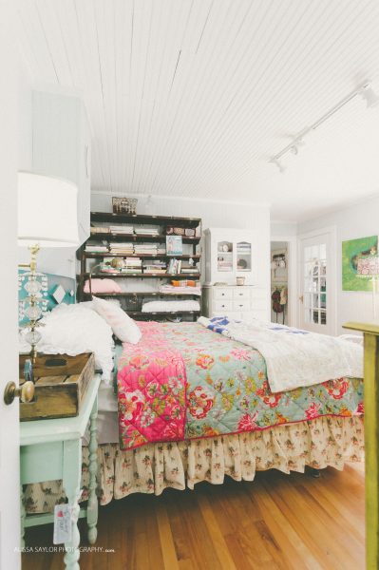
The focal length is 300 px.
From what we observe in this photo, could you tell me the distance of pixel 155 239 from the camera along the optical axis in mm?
4367

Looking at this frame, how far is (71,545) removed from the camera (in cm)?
83

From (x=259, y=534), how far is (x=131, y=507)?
65cm

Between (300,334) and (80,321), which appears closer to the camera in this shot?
(80,321)

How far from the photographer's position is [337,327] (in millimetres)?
5168

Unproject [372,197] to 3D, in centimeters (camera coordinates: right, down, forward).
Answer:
(275, -132, 445)

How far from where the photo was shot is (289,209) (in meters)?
5.32

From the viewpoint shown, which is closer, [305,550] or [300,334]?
[305,550]

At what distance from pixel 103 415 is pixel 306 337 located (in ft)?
4.76

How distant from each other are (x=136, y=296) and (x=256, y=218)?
241cm

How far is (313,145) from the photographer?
2900 millimetres

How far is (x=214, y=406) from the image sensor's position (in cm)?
159

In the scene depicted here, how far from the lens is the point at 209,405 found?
5.20ft

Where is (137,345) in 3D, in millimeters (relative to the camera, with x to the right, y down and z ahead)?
(-354, 409, 2006)

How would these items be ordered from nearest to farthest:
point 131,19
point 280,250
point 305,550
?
point 305,550, point 131,19, point 280,250

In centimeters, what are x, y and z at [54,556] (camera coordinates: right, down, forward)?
(-58, 116, 127)

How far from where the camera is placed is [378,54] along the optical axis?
5.84ft

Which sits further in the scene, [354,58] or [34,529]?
[354,58]

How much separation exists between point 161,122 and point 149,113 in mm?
149

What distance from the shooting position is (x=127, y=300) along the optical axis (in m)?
4.33

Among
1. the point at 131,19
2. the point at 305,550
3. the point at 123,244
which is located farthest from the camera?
the point at 123,244

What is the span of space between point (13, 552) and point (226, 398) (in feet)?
3.68

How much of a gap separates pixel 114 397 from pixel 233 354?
2.30 ft
